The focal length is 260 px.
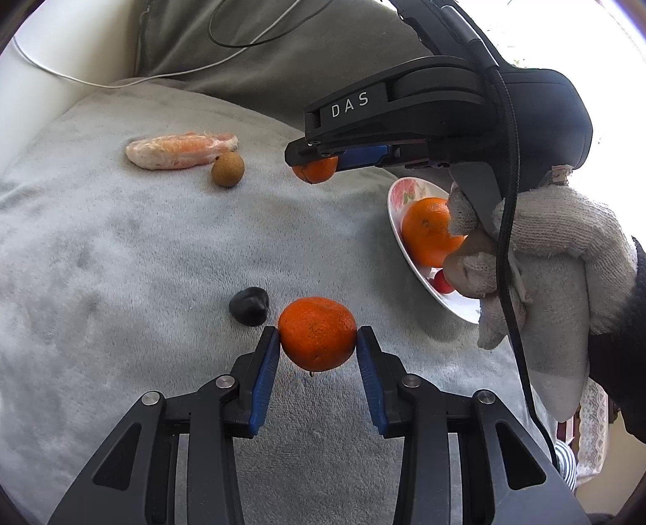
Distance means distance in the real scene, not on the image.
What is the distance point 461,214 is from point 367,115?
63 millimetres

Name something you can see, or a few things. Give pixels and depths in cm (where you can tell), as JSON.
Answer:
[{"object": "peeled citrus segment", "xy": [180, 150], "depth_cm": 16.8}, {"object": "flowered plate", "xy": [396, 216]}, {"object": "grey cushion", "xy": [116, 261], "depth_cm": 12.5}, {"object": "small brown round fruit", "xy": [228, 169], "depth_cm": 18.2}, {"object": "tangerine", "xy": [317, 349], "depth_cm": 11.1}, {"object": "red fruit", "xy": [443, 283]}]

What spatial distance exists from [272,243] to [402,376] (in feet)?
0.444

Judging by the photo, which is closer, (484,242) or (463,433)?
(463,433)

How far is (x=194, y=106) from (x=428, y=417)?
0.331 meters

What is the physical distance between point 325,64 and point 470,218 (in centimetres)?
25.7

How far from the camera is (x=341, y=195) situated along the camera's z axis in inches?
9.68

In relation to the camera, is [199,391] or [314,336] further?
[314,336]

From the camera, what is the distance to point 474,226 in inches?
4.17

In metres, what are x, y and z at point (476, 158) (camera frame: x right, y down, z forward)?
(0.063, -0.043, 0.085)

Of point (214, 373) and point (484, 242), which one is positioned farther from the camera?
point (214, 373)

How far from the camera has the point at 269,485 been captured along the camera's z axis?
0.098m

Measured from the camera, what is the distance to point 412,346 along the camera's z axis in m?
0.192

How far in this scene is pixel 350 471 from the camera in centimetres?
12.0

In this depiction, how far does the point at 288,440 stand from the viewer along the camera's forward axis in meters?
0.118

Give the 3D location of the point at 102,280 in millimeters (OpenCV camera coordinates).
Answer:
(-136, 11, 114)

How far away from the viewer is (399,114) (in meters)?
0.076

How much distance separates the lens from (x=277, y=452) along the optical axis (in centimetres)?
11.2
